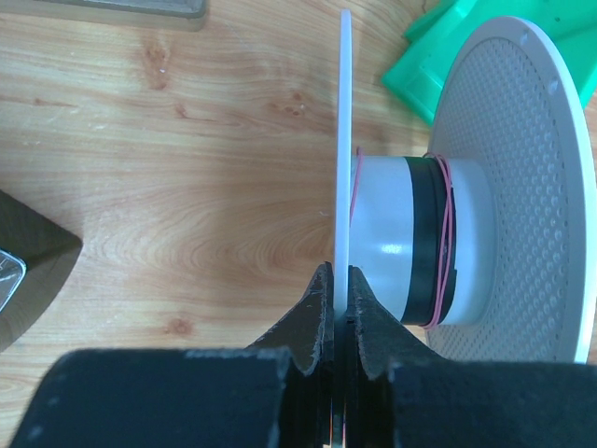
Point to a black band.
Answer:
[427,238]

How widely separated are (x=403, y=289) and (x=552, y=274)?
59mm

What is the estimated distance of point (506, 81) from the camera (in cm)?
14.1

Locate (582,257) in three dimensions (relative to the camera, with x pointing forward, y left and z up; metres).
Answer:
(0.095, -0.072, -0.008)

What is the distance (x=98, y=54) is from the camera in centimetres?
25.3

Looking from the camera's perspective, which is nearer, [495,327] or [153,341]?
[495,327]

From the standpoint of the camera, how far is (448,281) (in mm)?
152

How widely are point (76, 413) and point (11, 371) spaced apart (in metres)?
0.280

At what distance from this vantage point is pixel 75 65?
25.1 centimetres

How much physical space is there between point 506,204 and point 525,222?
15 mm

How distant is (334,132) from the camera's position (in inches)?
11.68

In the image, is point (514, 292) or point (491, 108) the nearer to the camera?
point (514, 292)

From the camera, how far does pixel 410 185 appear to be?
6.33 inches

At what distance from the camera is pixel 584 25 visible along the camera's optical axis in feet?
0.980

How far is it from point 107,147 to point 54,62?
0.175ft

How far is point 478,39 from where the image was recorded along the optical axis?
0.543ft

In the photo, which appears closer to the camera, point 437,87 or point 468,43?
point 468,43

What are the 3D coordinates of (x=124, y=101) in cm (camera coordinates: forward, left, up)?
(25.9, 10.5, 7.5)
